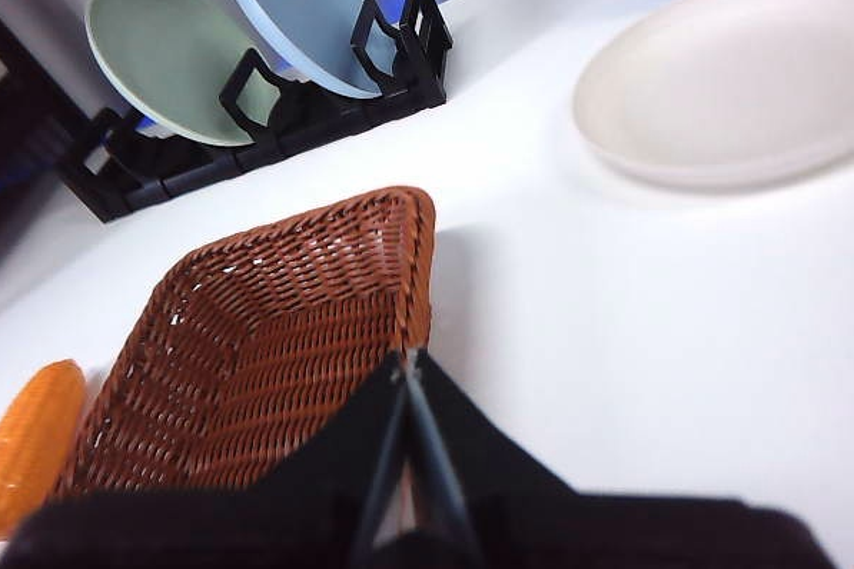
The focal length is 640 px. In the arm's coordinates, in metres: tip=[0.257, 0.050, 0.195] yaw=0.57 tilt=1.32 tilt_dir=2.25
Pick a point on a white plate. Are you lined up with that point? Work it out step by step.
White plate: at (725, 79)
Going straight down, the gripper lands: below the picture
Gap right in the picture ≈ 0.160 m
Gap up in the picture ≈ 0.312 m
Picture right, in the arm's axes = (cos(yaw), sin(yaw)) = (cos(0.57), sin(0.57)) = (0.842, 0.540)
Picture up, in the arm's axes = (-sin(yaw), cos(yaw)) = (-0.540, 0.842)
Move = gap right × picture right + gap up × picture up = 0.160 × (0.842, 0.540) + 0.312 × (-0.540, 0.842) = (-0.034, 0.349) m
New position = tip + move = (0.257, 0.050) + (-0.034, 0.349) = (0.223, 0.399) m
Length of the move = √((-0.034)² + 0.349²) = 0.351 m
Lined up (within 0.02 m)? 0.351 ≥ 0.02, so no
